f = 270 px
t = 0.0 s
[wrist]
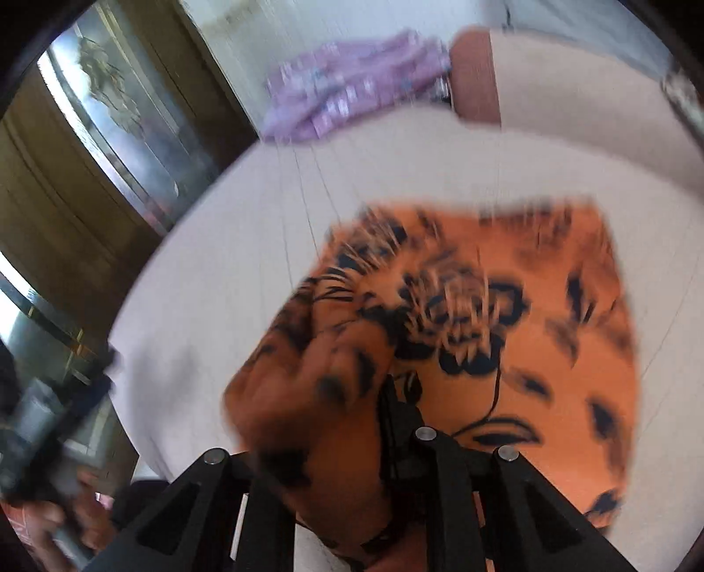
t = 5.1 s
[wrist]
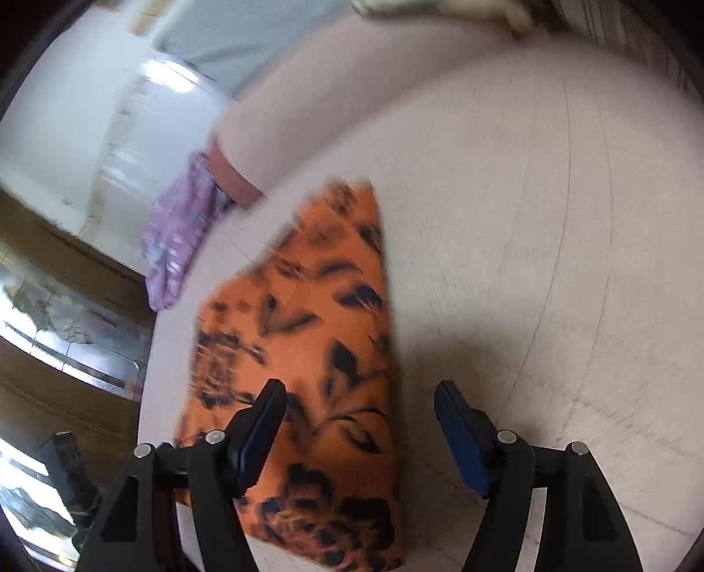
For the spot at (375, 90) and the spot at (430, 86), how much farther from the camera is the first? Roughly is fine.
Approx. 9 centimeters
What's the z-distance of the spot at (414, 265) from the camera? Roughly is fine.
Approx. 17 centimeters
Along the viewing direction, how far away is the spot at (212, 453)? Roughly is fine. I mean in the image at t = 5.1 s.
Approx. 6 centimeters
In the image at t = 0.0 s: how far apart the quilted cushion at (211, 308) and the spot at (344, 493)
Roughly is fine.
Approx. 30 centimeters
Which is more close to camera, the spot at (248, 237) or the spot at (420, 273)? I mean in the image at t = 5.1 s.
The spot at (420, 273)
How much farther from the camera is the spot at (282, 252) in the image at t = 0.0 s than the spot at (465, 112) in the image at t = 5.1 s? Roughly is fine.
10 centimeters
